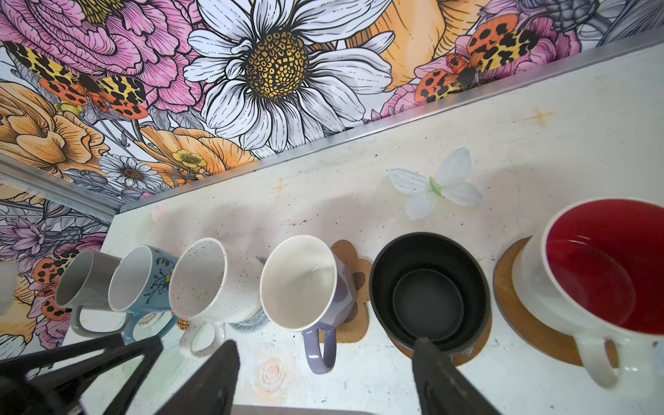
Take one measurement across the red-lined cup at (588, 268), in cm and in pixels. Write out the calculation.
Actual span ≈ 11.8 cm
Edge pixels: (588, 200), (588, 371)
Span in the image = 371 - 200 = 171 px
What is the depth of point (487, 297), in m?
0.15
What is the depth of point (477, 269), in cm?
16.2
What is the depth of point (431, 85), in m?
0.36
